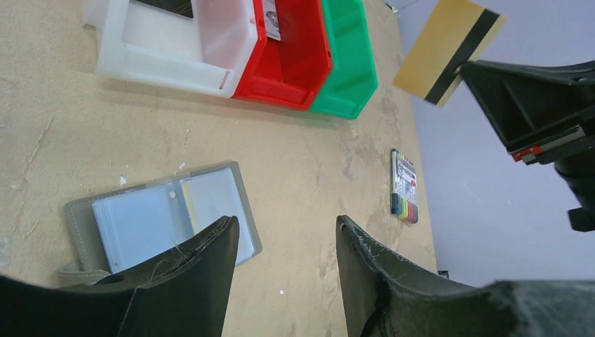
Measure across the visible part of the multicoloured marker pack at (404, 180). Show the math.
Physical size ≈ 14.3 cm
Opposite edges: (404, 156), (404, 220)
Size in the image = 220 − 156 = 64 px
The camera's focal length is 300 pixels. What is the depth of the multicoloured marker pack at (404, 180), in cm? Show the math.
Depth = focal length × physical size / size in the image = 300 × 14.3 / 64 = 67.0 cm
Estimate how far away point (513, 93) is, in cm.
24.7
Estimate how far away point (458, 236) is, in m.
0.728
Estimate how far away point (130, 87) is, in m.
0.262
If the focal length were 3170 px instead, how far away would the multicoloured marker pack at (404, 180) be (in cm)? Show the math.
Depth = focal length × physical size / size in the image = 3170 × 14.3 / 64 = 708.3 cm
